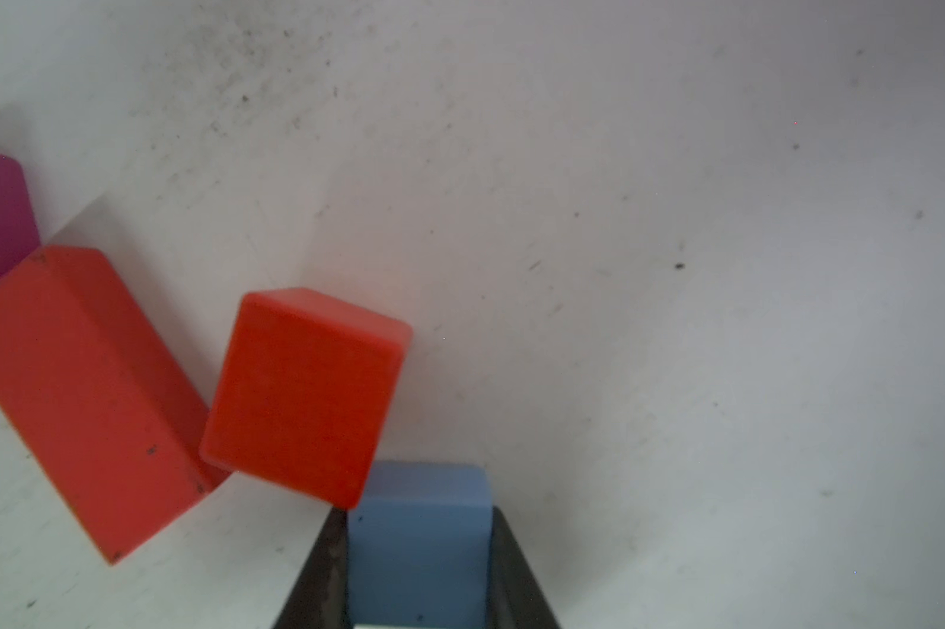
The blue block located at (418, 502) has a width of 2.8 cm.
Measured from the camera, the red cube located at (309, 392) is 7.3 cm away.
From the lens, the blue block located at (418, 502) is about 8.0 cm away.
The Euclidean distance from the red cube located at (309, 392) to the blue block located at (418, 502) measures 3.0 cm.
